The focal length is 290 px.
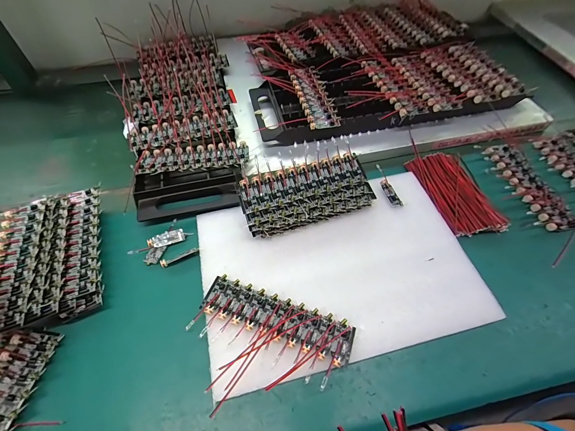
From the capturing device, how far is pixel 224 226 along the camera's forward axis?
1.234 feet

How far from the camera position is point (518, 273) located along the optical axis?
34.9 centimetres

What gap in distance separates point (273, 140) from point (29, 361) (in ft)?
1.256

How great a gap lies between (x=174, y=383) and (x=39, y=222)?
0.250m

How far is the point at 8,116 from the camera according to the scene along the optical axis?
0.580 m

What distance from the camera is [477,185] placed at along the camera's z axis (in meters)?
0.422

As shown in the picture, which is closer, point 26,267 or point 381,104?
point 26,267

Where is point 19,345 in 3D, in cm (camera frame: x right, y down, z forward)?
(-27.7, 13.4, 29.9)

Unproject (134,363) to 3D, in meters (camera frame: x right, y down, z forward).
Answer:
(-0.162, 0.156, 0.307)

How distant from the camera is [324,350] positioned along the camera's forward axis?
0.958ft

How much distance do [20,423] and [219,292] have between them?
21.0 cm

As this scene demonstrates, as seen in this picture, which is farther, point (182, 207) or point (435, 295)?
point (182, 207)

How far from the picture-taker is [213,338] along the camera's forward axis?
0.986 feet

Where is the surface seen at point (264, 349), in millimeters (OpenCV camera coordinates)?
(-22, 133, 288)

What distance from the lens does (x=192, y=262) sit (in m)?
0.357

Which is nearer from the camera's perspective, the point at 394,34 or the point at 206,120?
the point at 206,120

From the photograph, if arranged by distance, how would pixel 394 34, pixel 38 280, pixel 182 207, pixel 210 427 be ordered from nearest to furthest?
pixel 210 427 → pixel 38 280 → pixel 182 207 → pixel 394 34

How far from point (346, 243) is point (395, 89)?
0.280 m

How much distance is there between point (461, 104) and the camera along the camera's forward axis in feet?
1.464

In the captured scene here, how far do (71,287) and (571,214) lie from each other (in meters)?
0.635

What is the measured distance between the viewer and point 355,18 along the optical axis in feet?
2.043

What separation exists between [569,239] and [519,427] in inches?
11.65

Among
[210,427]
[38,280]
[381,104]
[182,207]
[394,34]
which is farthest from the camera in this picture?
[394,34]
